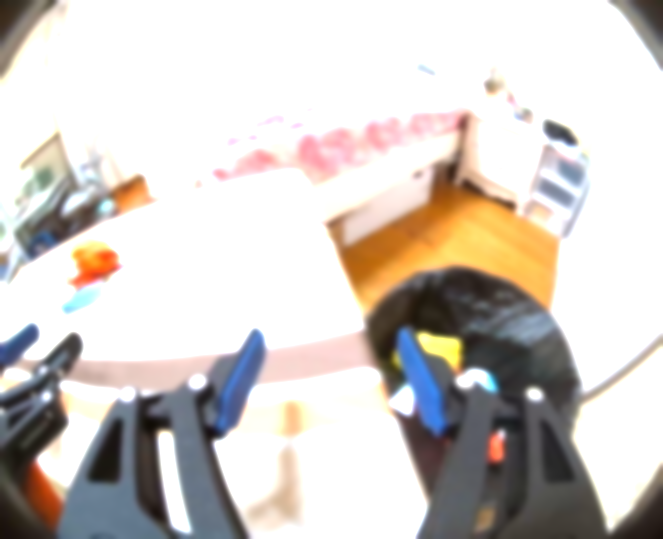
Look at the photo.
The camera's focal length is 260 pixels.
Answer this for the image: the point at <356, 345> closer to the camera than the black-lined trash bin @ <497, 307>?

yes

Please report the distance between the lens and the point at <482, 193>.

It's 150.1 centimetres away.

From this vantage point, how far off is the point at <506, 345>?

About 25.1 centimetres.

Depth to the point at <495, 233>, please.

It's roughly 120.9 centimetres from the lens.

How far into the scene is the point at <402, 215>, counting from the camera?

Roughly 130.6 centimetres.

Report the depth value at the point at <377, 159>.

Close to 89.1 centimetres.

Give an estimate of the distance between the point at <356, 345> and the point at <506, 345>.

~22.6 centimetres

